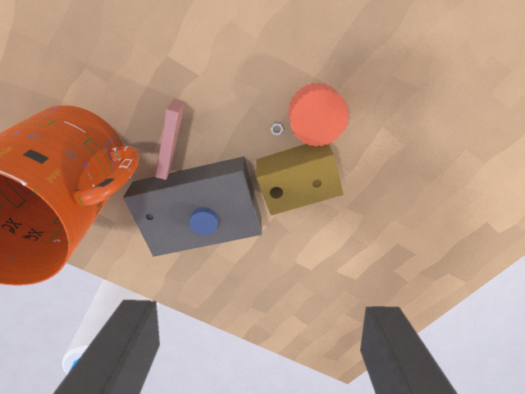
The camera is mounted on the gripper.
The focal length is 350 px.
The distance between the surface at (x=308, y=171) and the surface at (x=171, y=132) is 4.3 in.
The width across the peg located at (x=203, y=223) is 0.9 in.
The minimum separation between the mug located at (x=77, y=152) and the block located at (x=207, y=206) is 0.3 in.
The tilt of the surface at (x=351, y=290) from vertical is 90°.
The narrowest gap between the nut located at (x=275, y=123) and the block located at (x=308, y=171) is 0.7 in.
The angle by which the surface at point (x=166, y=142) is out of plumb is 89°.
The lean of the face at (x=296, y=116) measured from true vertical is 89°.
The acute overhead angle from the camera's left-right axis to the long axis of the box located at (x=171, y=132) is 73°.
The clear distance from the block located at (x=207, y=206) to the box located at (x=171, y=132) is 0.3 in.
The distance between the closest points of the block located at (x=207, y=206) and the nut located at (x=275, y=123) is 1.3 in.
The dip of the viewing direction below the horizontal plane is 59°.
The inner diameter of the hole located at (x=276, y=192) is 0.4 in.
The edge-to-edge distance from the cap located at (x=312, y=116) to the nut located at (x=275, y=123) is 0.3 in.
